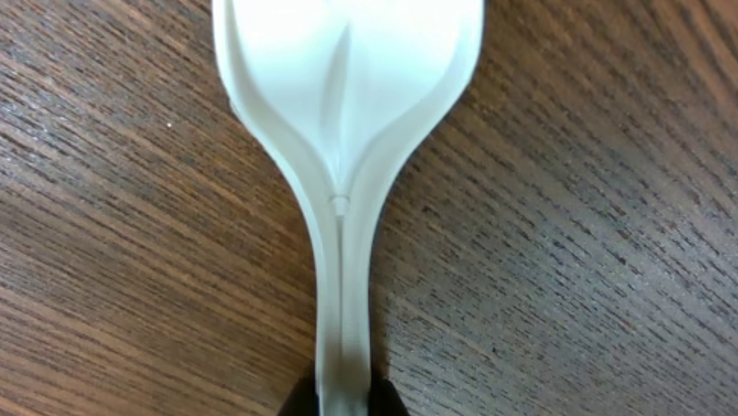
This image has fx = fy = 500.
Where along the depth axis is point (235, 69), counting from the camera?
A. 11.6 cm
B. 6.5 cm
B.
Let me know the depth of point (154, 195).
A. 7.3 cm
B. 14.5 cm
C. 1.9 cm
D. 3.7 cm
A.
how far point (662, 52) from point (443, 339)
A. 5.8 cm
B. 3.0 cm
A.
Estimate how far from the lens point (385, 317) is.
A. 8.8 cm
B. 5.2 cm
A.
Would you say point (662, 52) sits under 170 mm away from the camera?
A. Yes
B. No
A.
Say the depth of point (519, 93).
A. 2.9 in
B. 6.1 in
A.
